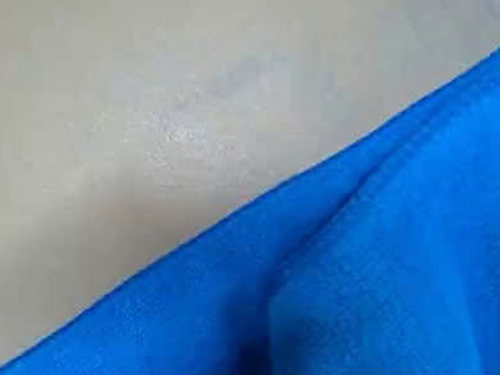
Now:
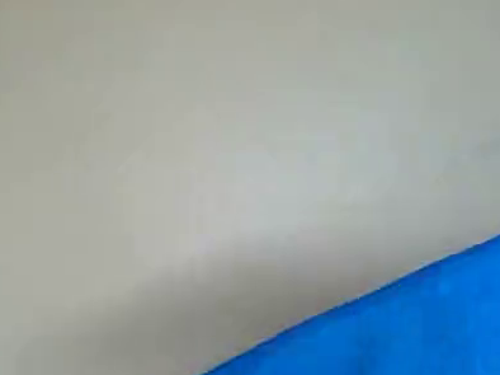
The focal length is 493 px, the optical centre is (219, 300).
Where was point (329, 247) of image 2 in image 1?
[2, 262]
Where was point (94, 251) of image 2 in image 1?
out of view
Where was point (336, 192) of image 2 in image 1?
out of view
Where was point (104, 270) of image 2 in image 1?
out of view
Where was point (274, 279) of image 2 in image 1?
out of view
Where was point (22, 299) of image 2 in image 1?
out of view
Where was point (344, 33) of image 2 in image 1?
out of view
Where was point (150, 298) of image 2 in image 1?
out of view
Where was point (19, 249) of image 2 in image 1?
out of view
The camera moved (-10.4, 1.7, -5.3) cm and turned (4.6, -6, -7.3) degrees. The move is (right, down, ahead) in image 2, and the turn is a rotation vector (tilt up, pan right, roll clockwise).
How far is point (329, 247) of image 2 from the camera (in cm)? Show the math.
In image 1: (2, 262)
Lens distortion: small
With the camera's turn undone = (2, 262) rotated by (-4.6, 6, 7.3) degrees = (66, 279)
Shift in x = 66 − 329 = -263 px
Pixels from centre = 66 − 219 = -153 px
Depth = (focal length × move right − pixels from centre × move ahead) / shift = (493 × (-10.4) − (-153) × (-5.3)) / (-263) = (-5127.2 − 810.9) / (-263) = -5938.1 / (-263) = 22.6 cm
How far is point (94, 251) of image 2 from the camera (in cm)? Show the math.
In image 1: out of view, so can't triangulate
Depth ≈ 23.5 cm
